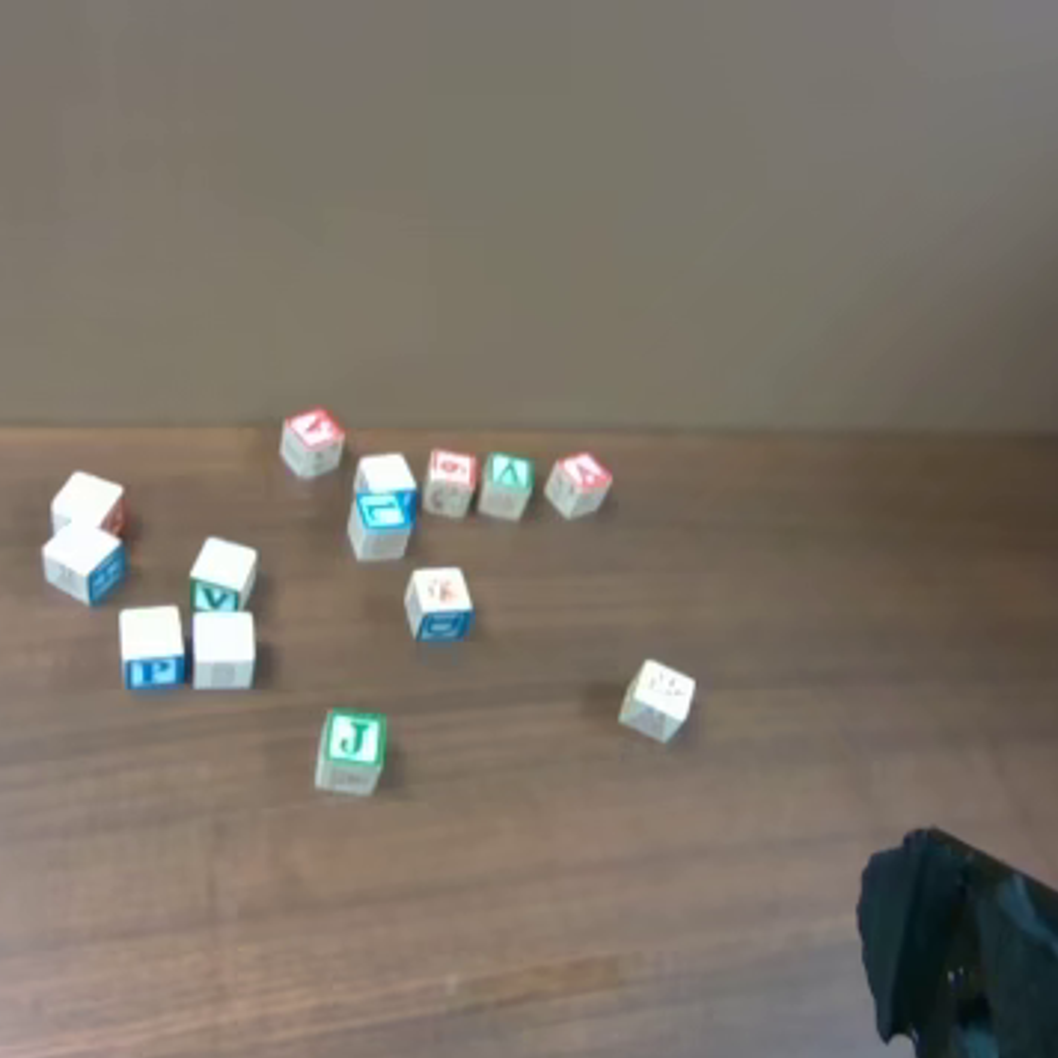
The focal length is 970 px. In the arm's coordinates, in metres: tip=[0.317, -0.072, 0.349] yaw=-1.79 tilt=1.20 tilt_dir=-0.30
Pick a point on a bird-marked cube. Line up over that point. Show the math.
Bird-marked cube: at (352, 747)
Spot straight below the gripper: below the image
Error right in the image ≈ 0.028 m
Error up in the image ≈ 0.204 m
Image right, in the arm's axes = (cos(yaw), sin(yaw)) = (cos(-1.79), sin(-1.79)) = (-0.217, -0.976)
Image up, in the arm's axes = (-sin(yaw), cos(yaw)) = (0.976, -0.217)
Move = error right · image right + error up · image up = 0.028 · (-0.217, -0.976) + 0.204 · (0.976, -0.217) = (0.193, -0.072) m
Target = tip + move = (0.317, -0.072) + (0.193, -0.072) = (0.510, -0.144) m
Length of the move = √(0.193² + (-0.072)²) = 0.206 m
Lined up before the move (within 0.02 m)? 0.206 ≥ 0.02, so no
